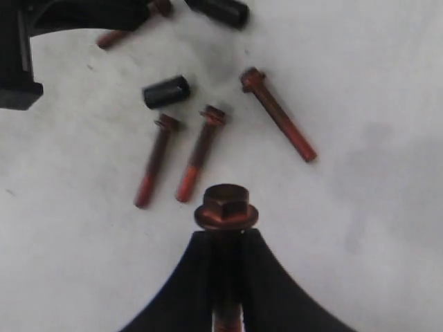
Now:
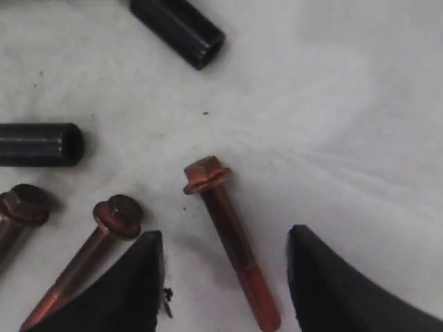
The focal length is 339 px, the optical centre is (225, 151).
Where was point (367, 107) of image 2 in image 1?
out of view
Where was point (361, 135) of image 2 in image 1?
out of view
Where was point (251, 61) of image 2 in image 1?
out of view
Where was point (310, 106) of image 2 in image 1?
out of view
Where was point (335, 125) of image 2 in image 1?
out of view
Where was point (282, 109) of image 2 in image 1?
out of view
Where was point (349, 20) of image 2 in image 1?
out of view
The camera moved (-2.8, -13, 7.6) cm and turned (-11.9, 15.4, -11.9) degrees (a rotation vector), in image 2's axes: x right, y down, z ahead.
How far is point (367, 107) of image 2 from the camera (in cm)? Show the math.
Same point in image 1: out of view, so can't triangulate
Estimated depth ≈ 12.8 cm
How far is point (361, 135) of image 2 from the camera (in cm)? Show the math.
Same point in image 1: out of view, so can't triangulate
Estimated depth ≈ 12.9 cm
